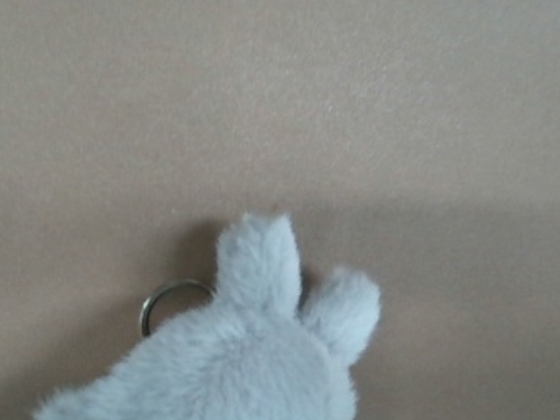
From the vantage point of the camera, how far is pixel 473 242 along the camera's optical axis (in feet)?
0.639

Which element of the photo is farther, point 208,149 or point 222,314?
point 208,149

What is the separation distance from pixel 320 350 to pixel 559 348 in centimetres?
10.9

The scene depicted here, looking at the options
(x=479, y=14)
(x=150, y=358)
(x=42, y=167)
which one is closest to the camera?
(x=150, y=358)

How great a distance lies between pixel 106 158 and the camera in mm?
157

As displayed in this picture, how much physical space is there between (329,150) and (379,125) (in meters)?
0.017

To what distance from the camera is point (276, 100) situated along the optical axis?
0.171m

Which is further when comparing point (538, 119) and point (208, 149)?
point (538, 119)

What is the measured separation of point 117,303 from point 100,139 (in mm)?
44

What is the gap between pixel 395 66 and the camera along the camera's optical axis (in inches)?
7.17

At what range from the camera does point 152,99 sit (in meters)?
0.160

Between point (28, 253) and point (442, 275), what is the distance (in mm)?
123

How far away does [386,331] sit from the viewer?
0.613ft

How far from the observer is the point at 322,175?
0.580 feet

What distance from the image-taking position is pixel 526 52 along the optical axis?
19.6cm

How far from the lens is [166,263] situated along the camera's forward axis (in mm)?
164

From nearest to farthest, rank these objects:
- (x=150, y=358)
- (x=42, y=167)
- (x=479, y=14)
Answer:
(x=150, y=358), (x=42, y=167), (x=479, y=14)

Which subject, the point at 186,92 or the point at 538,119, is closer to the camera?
the point at 186,92

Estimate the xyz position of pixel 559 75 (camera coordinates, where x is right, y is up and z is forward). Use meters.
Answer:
(0.088, 0.042, 0.200)

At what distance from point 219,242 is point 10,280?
0.180 feet

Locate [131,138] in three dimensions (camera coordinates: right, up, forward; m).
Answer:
(-0.039, 0.019, 0.159)

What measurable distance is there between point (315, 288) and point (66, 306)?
0.070 metres

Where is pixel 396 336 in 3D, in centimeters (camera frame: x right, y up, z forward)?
(3.6, -4.0, 18.8)
